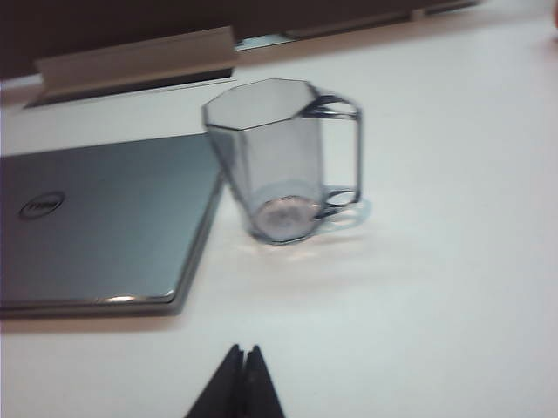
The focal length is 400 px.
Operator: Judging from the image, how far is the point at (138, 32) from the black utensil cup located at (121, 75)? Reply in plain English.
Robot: This image doesn't seem to have a black utensil cup in it.
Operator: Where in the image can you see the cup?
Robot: (283, 160)
